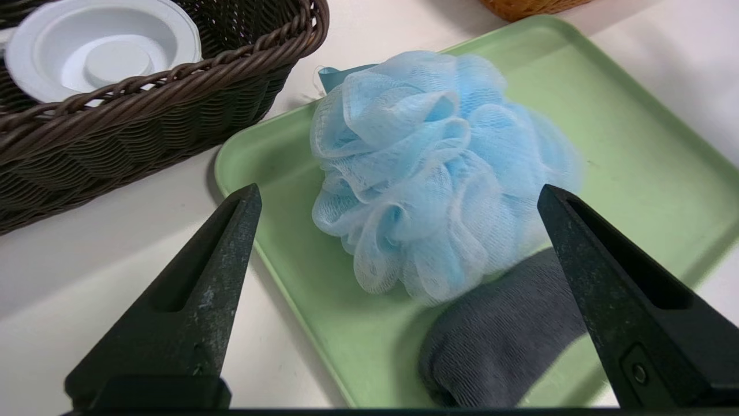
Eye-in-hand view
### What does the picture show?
A gripper is over a green tray holding a light blue mesh bath pouf and a dark gray cloth item, with a dark brown woven basket containing a white round object nearby.

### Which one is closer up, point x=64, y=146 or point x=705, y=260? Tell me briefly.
Going with point x=64, y=146.

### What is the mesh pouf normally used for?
Washing the body.

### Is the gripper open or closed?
It is open.

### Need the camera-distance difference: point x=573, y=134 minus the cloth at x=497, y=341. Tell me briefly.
13.1 centimetres behind.

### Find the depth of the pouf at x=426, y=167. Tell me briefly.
The pouf at x=426, y=167 sits about 16.0 centimetres away.

